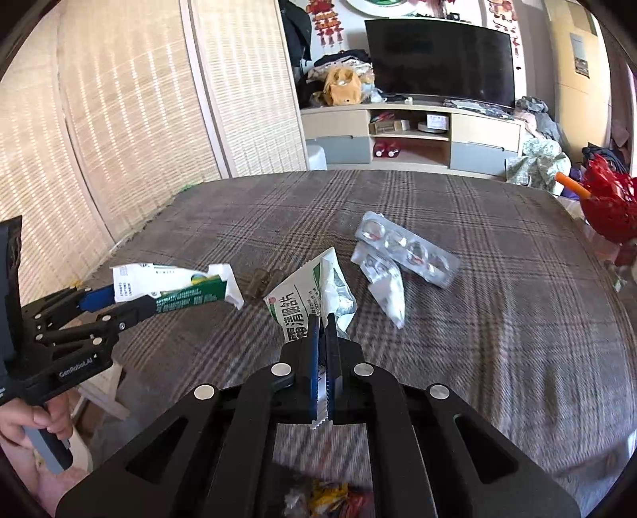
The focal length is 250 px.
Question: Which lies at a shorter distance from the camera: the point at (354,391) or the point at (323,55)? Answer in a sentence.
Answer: Pretty sure it's the point at (354,391).

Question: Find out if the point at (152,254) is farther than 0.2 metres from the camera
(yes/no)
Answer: yes

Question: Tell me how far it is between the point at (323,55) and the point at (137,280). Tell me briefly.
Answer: 2.047 metres

